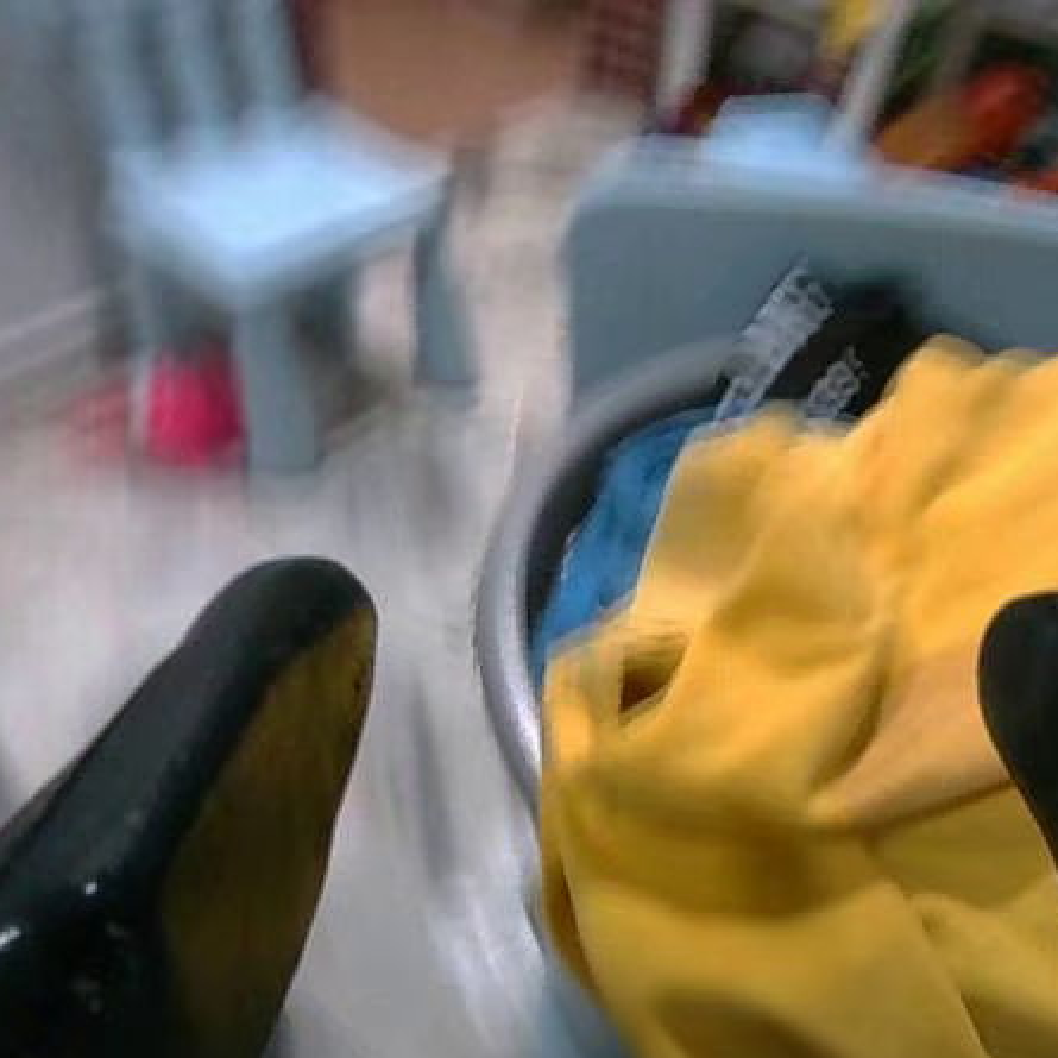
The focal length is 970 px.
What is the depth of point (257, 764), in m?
0.07
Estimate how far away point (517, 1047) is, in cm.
78.6
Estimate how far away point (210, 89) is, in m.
1.09
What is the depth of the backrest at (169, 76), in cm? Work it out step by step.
Physical size: about 25.1 cm
Edge pixels: (82, 76), (298, 76)
Apparent size = 298 - 82 = 216 px
Depth = focal length * physical size / apparent size = 970 * 25.1 / 216 = 112.7 cm
